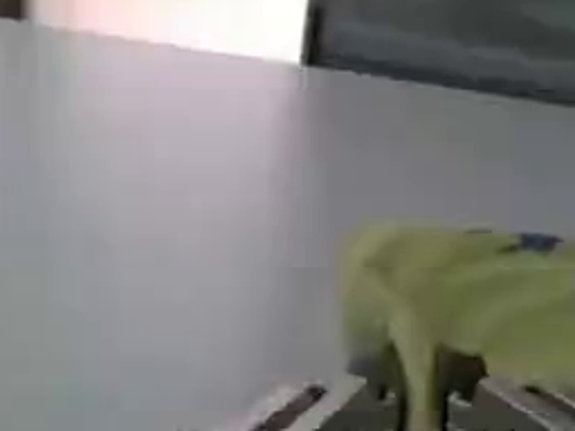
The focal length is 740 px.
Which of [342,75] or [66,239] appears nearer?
[66,239]

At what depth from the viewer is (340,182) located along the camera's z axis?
0.395 metres

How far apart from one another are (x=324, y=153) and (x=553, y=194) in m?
0.137

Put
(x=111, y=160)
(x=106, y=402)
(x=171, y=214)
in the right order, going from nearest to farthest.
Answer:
(x=106, y=402) → (x=171, y=214) → (x=111, y=160)

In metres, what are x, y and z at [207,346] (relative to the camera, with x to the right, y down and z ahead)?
(-0.025, 0.042, 0.246)

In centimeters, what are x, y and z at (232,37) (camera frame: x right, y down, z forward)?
(-12.5, -42.2, 175.8)

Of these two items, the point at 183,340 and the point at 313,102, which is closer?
the point at 183,340

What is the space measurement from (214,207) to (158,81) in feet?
0.675

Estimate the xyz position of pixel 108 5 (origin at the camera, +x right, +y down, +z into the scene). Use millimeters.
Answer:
(-411, -491, 1766)

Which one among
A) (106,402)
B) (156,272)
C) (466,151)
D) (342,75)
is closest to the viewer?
(106,402)

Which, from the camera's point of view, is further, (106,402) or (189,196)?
(189,196)

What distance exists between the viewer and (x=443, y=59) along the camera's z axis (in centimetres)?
114.5

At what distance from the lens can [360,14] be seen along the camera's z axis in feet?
4.161

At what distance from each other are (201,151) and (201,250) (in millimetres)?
114

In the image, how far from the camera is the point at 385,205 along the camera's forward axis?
1.219 feet

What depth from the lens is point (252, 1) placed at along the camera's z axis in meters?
1.720

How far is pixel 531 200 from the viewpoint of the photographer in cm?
40.6

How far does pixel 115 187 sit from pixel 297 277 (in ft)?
0.353

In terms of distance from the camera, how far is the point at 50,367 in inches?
8.99

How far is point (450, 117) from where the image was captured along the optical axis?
54.2 centimetres

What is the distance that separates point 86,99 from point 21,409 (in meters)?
0.286

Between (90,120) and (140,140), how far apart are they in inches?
1.55

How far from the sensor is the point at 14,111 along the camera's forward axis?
43.0 centimetres
